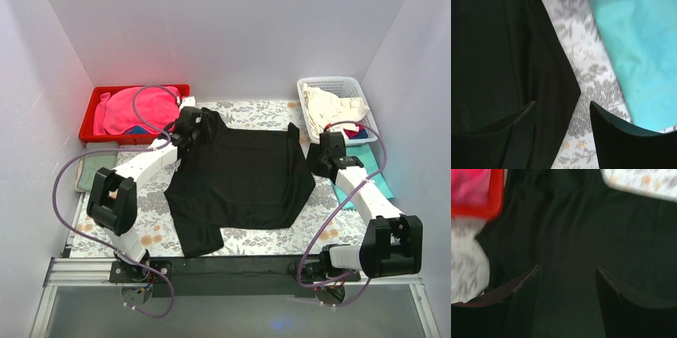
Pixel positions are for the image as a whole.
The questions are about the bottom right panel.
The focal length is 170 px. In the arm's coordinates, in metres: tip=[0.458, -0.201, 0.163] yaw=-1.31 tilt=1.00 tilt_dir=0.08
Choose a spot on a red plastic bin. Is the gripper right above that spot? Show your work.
Red plastic bin: pixel (498, 197)
Spot straight below the gripper: (546, 268)
Gap right in the image ≈ -0.068 m
Gap up in the image ≈ 0.082 m
Image right, in the arm's axes = (cos(yaw), sin(yaw)) = (cos(-1.31), sin(-1.31)) = (0.258, -0.966)
Image up, in the arm's axes = (-sin(yaw), cos(yaw)) = (0.966, 0.258)
Move = gap right × image right + gap up × image up = -0.068 × (0.258, -0.966) + 0.082 × (0.966, 0.258) = (0.062, 0.087) m
New position = tip + move = (0.458, -0.201) + (0.062, 0.087) = (0.520, -0.114) m
Length of the move = √(0.062² + 0.087²) = 0.107 m
Lined up (within 0.02 m)? 0.107 ≥ 0.02, so no
